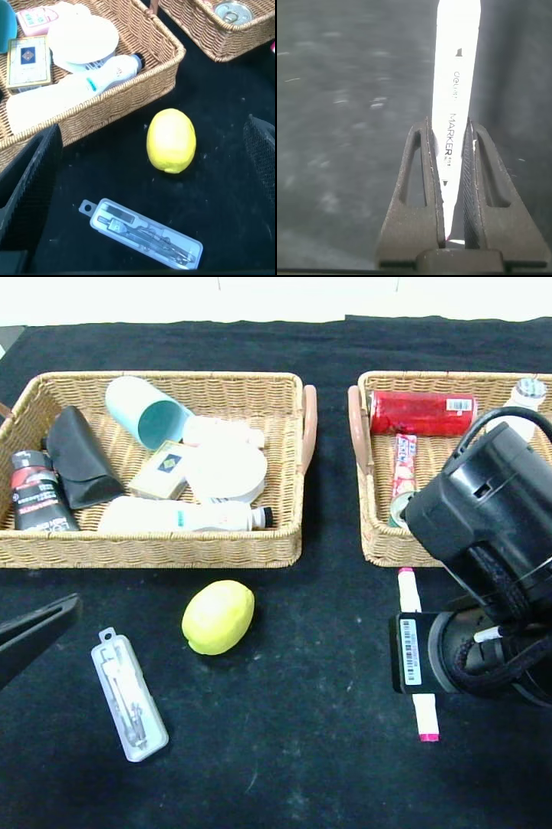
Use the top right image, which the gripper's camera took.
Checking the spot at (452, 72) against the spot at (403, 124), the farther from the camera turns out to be the spot at (403, 124).
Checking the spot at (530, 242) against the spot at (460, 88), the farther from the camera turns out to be the spot at (460, 88).
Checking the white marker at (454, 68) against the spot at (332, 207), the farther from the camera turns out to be the spot at (332, 207).
